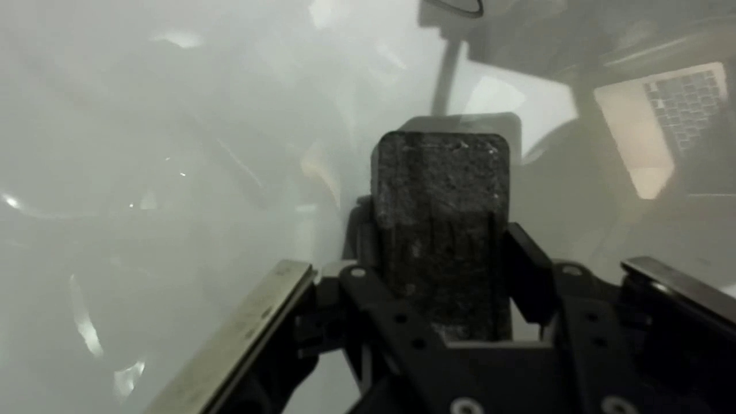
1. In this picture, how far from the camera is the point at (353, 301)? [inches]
4.3 inches
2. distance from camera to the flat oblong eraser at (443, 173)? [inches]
6.4 inches
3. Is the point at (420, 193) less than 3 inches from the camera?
no
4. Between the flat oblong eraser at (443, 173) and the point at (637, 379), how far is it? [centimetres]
10.0 centimetres
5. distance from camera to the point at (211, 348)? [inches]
3.6 inches
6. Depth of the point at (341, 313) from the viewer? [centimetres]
11.8 centimetres
